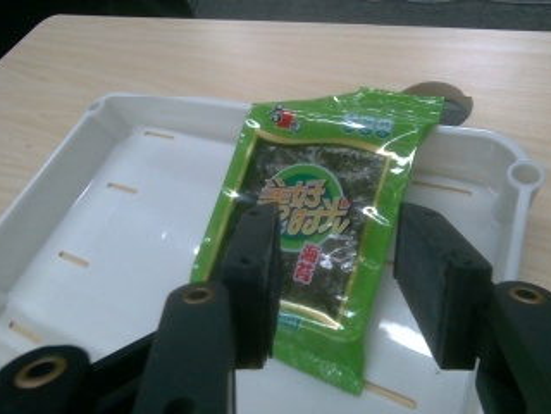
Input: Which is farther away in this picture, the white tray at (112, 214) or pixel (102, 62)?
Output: pixel (102, 62)
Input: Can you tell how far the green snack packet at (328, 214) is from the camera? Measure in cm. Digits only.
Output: 19.2
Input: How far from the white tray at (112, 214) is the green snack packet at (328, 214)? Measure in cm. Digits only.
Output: 18.5
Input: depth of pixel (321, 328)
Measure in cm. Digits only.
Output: 18.2
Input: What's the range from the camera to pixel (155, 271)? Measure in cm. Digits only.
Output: 25.7
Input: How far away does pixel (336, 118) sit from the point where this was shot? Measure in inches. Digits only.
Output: 7.9
